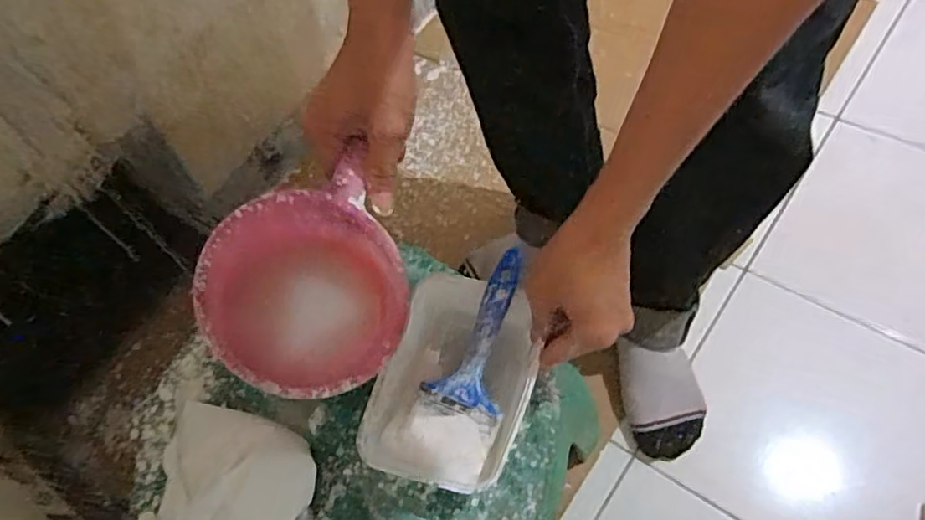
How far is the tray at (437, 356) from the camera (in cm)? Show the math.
Opposite edges: (483, 281), (415, 482)
Real size ≈ 17.8 cm
Apparent size = sqrt((483 - 415)^2 + (482 - 281)^2) = 212 px
Focal length ≈ 620 px
Depth = focal length * real size / apparent size = 620 * 17.8 / 212 = 52.1 cm
